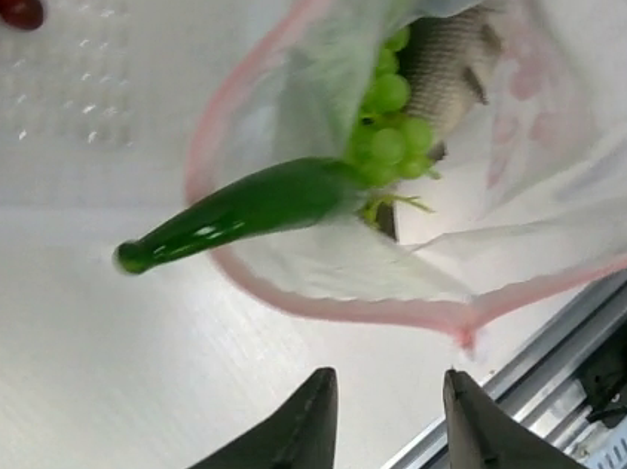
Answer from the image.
Input: For which would a laser rangefinder at the camera measure a shorter light flight time: the green chili pepper at pixel x=305, y=192 or the grey fish?
(a) the green chili pepper (b) the grey fish
Output: (a)
Input: If a tool must reach the grey fish from the side not facing the green chili pepper at pixel x=305, y=192, is that right or left, from the camera's view?
(a) left (b) right
Output: (b)
Input: Dragging both straight at the camera, does the green chili pepper at pixel x=305, y=192 reach it before the grey fish?
(a) yes (b) no
Output: (a)
Input: Sorting the grey fish and the green chili pepper at pixel x=305, y=192 by pixel x in ascending order, which comes first, the grey fish or the green chili pepper at pixel x=305, y=192?
(a) the grey fish (b) the green chili pepper
Output: (b)
